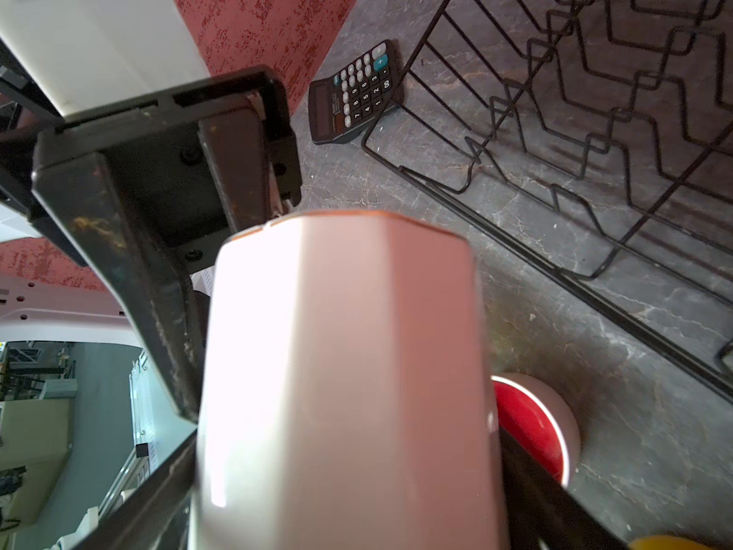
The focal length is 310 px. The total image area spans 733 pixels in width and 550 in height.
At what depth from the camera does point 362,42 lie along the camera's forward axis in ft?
1.661

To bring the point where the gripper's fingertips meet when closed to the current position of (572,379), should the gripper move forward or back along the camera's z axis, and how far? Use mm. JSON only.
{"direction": "forward", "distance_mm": 174}

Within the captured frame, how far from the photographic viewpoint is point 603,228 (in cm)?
27.3

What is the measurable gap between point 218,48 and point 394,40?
31.1 cm

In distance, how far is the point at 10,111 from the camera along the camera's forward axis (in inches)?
5.78

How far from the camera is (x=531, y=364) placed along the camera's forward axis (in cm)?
28.8

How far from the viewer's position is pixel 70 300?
326 mm

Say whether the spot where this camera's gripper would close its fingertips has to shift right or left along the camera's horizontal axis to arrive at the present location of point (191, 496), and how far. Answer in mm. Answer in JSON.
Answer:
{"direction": "left", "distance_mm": 37}

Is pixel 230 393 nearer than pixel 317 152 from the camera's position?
Yes

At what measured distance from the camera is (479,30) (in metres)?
0.377

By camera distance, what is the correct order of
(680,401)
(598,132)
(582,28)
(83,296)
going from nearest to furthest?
(680,401), (598,132), (582,28), (83,296)

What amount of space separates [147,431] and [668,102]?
1.037 m

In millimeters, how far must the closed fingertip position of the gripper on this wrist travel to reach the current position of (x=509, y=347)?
248

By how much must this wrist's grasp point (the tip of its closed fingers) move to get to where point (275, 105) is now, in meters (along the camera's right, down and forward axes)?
(-0.028, -0.113, 0.026)

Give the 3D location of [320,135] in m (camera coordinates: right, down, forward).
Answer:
(-0.073, -0.203, 0.473)

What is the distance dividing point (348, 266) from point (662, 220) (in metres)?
0.272

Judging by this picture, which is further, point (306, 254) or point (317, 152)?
point (317, 152)

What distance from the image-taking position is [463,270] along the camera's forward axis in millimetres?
76

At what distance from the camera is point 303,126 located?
56.3 cm

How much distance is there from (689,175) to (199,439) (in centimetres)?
32.7

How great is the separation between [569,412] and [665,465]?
5.8cm

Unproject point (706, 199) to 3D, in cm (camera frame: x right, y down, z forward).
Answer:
(24.2, -5.1, 24.1)

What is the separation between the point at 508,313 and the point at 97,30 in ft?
1.061

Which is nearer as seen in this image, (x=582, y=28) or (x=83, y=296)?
(x=582, y=28)

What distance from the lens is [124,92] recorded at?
9.5cm

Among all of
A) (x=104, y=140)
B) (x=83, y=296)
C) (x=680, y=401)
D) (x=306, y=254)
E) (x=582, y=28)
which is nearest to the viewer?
(x=306, y=254)

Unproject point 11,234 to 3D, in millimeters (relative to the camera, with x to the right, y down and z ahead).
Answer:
(-239, -25, 187)
